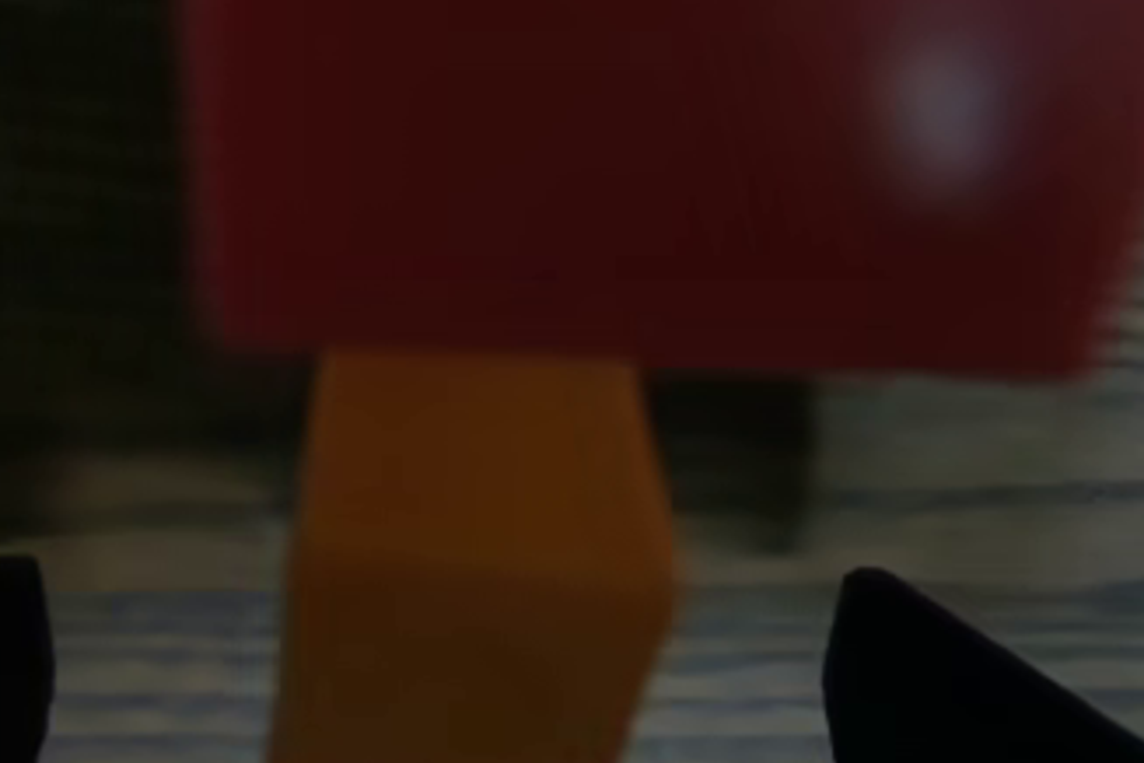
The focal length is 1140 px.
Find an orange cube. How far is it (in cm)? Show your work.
Pixel: (477, 572)
Opposite edges: (288, 559), (672, 595)
Apparent size = sqrt((672 - 288)^2 + (595 - 559)^2) = 386 px
True size: about 2.5 cm
Depth = focal length * true size / apparent size = 1140 * 2.5 / 386 = 7.4 cm
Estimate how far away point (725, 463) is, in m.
0.103
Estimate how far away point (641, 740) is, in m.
0.121
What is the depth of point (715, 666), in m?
0.115
